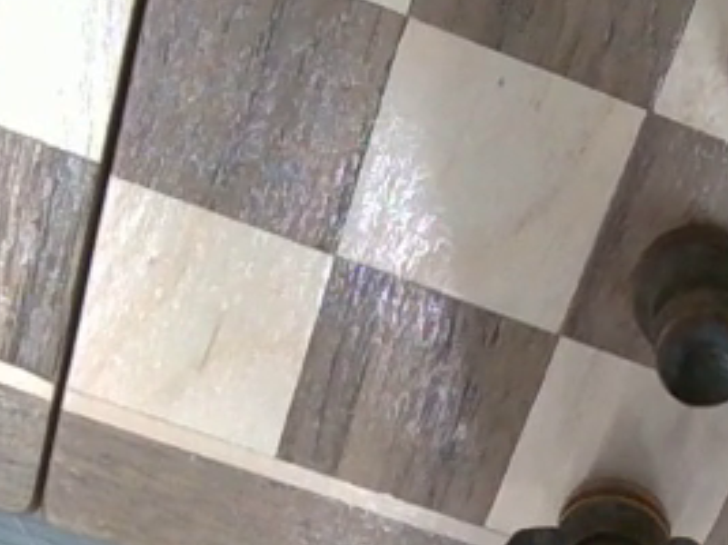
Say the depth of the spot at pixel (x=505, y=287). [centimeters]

Roughly 14.9 cm

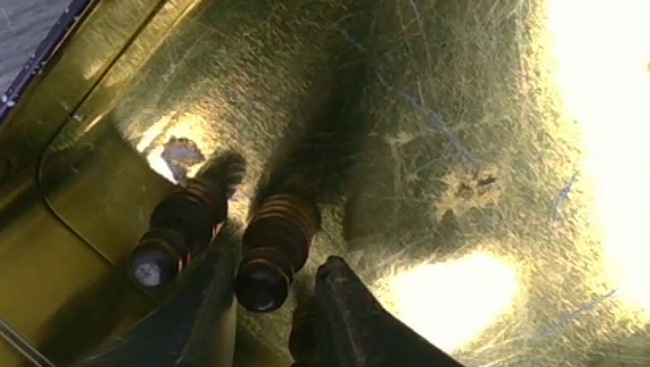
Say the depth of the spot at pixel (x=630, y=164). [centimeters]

Roughly 14.6 cm

